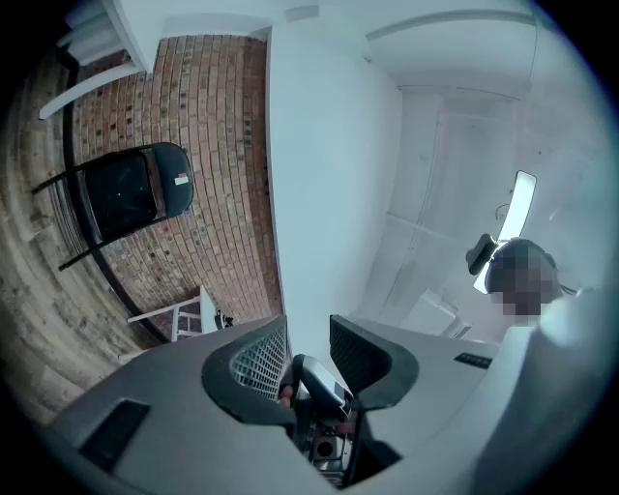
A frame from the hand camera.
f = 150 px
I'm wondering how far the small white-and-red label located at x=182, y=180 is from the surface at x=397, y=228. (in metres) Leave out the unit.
2.219
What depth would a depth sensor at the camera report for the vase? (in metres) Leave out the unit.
Not in the image.
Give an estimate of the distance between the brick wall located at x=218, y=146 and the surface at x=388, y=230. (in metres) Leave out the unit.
2.080
